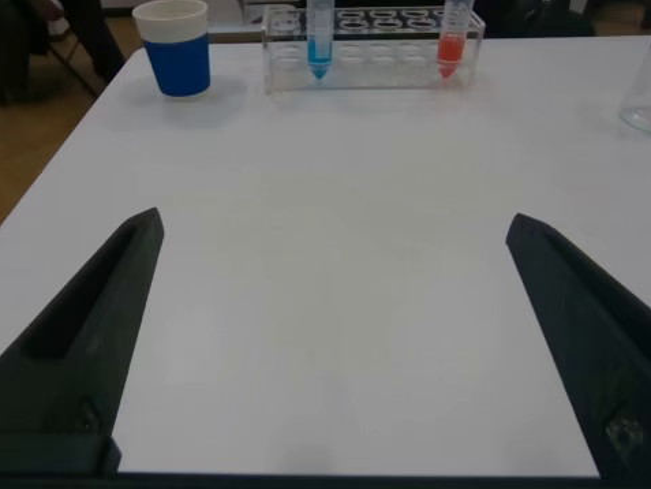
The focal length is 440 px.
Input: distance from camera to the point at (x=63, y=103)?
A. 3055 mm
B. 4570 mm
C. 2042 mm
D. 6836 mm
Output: C.
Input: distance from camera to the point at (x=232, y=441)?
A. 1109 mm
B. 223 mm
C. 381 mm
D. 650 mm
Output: B.
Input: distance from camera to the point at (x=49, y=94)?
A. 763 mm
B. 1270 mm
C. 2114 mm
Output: C.
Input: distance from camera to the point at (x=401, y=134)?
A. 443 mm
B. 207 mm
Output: A.
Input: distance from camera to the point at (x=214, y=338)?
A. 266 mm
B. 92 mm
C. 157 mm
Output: A.
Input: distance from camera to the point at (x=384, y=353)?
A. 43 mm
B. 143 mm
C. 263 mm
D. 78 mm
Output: C.
